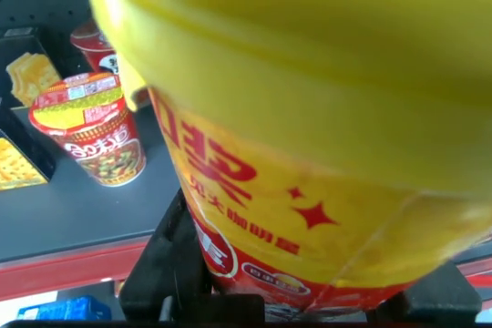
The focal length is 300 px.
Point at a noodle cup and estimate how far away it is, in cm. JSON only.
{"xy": [92, 128], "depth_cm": 26.8}
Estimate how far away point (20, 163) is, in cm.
32.1
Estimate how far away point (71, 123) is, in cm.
26.6
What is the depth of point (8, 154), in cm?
30.9
